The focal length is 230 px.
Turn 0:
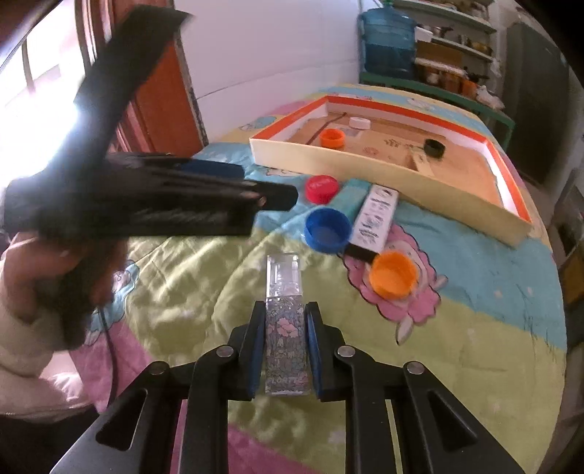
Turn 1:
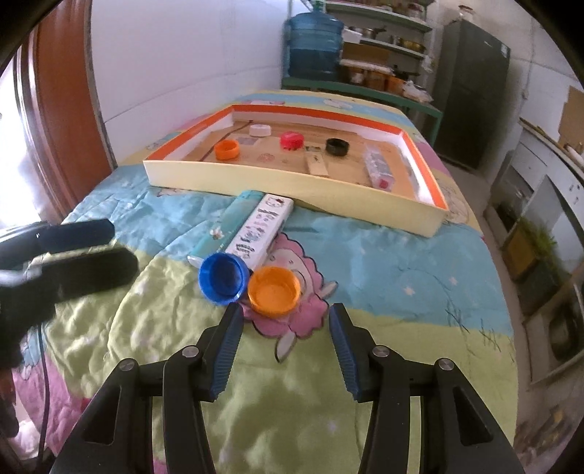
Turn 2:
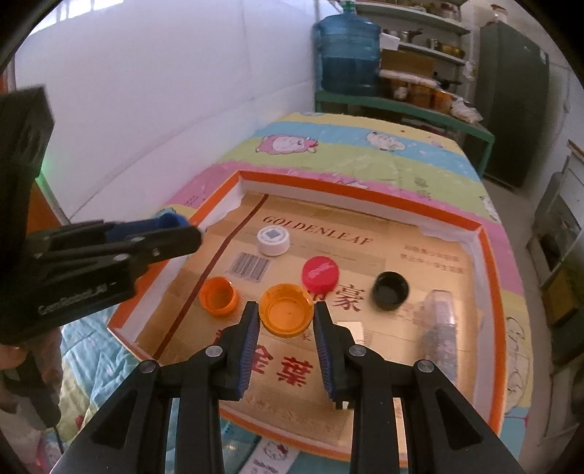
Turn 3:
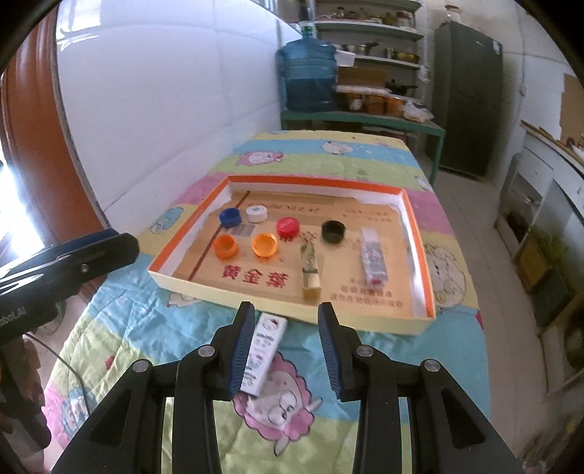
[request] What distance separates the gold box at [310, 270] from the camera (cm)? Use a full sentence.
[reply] From the lens, the gold box at [310, 270] is about 22.7 cm away.
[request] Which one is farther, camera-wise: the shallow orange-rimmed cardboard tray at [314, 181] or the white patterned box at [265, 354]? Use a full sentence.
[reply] Depth comparison of the shallow orange-rimmed cardboard tray at [314, 181] and the white patterned box at [265, 354]: the farther is the shallow orange-rimmed cardboard tray.
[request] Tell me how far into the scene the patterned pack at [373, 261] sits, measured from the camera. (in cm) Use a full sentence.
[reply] The depth of the patterned pack at [373, 261] is 22.5 cm.
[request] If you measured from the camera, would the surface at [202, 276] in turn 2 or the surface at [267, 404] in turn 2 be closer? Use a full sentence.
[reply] Of the surface at [202, 276] in turn 2 and the surface at [267, 404] in turn 2, nearest the camera position is the surface at [267, 404] in turn 2.
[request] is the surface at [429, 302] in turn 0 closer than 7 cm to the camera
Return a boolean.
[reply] False
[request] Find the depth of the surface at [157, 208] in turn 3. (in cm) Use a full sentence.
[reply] The z-distance from the camera to the surface at [157, 208] in turn 3 is 36.5 cm.
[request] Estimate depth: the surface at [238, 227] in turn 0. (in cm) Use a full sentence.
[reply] The depth at the surface at [238, 227] in turn 0 is 9.3 cm.
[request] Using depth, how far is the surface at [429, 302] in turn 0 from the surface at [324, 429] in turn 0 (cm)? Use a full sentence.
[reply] As the crow flies, the surface at [429, 302] in turn 0 to the surface at [324, 429] in turn 0 is 9.8 cm.
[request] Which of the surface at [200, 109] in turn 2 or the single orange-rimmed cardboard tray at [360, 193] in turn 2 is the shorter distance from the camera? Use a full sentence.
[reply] Checking the surface at [200, 109] in turn 2 against the single orange-rimmed cardboard tray at [360, 193] in turn 2, the one with less depth is the single orange-rimmed cardboard tray at [360, 193] in turn 2.
